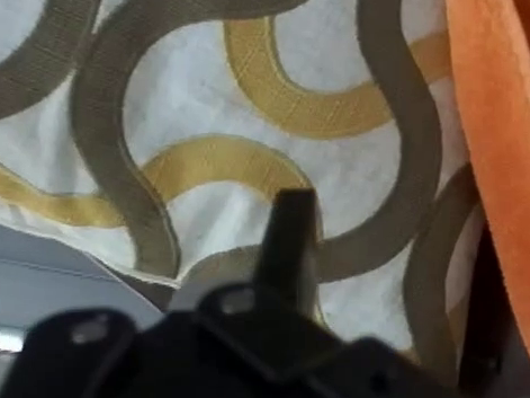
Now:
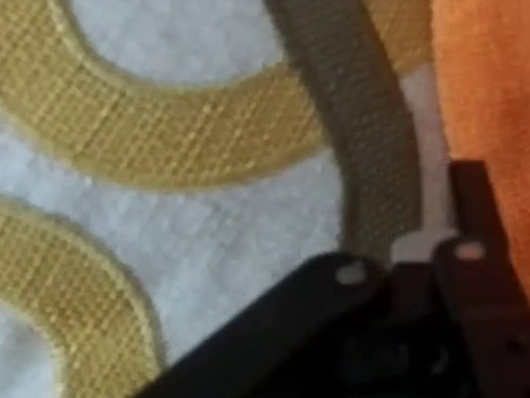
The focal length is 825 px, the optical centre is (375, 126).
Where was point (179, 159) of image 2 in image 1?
[325, 125]
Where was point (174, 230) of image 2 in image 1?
[324, 157]
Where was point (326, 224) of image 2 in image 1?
[393, 155]
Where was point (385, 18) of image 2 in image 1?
[419, 56]
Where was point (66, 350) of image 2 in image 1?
hidden
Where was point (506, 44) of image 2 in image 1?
[476, 67]
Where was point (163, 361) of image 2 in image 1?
[320, 218]
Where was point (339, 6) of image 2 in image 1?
[397, 52]
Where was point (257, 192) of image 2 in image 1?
[360, 140]
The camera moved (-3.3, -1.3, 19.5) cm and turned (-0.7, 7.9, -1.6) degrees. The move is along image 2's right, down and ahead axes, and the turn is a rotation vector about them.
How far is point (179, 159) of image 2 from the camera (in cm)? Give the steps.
Same point in image 1: (325, 125)
Lens distortion: small
Corrected for the turn = (325, 125) rotated by (0.7, -7.9, 1.6) degrees = (209, 112)
Disparity in y = 112 - 159 = -47 px
Pixels from centre = 112 - 126 = -14 px
Depth = (focal length · move down - pixels from centre · move ahead) / disparity = (825 · (-1.3) - (-14) · 19.5) / (-47) = (-1072.5 - (-273)) / (-47) = -799.5 / (-47) = 17.0 cm
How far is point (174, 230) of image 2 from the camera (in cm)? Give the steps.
Same point in image 1: (324, 157)
Lens distortion: small
Corrected for the turn = (324, 157) rotated by (0.7, -7.9, 1.6) degrees = (207, 144)
Disparity in y = 144 - 230 = -86 px
Pixels from centre = 144 - 126 = 18 px
Depth = (focal length · move down - pixels from centre · move ahead) / disparity = (825 · (-1.3) - 18 · 19.5) / (-86) = (-1072.5 - 351) / (-86) = -1423.5 / (-86) = 16.6 cm
